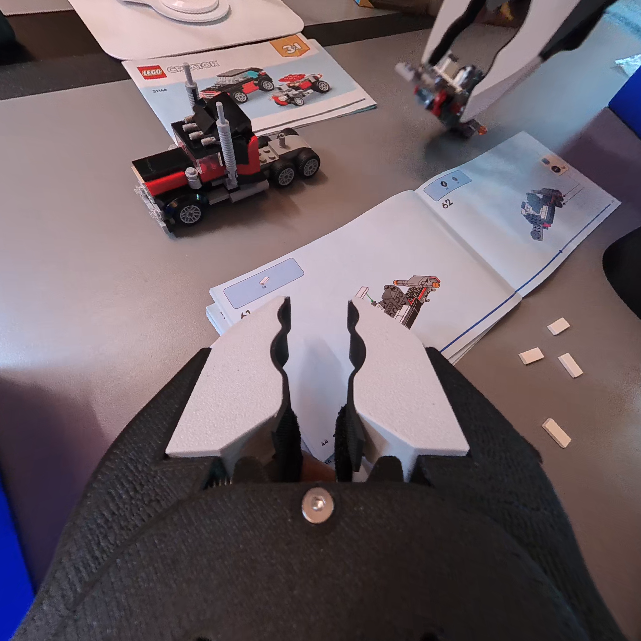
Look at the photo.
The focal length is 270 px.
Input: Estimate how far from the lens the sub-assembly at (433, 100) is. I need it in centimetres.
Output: I'd say 21.5 centimetres.
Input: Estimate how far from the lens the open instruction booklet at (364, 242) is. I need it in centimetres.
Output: I'd say 21.2 centimetres.
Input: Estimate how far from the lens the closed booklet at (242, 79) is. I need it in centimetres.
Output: I'd say 27.0 centimetres.
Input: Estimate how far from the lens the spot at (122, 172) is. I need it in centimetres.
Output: I'd say 20.9 centimetres.
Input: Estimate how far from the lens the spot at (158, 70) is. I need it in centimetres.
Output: I'd say 25.7 centimetres.
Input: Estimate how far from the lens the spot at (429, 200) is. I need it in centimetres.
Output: I'd say 24.0 centimetres.
